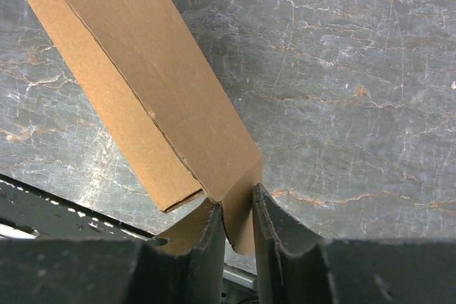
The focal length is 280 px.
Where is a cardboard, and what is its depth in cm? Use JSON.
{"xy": [123, 40], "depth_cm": 11.4}
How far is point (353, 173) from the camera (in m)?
0.36
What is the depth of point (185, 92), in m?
0.13
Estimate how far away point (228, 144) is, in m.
0.14
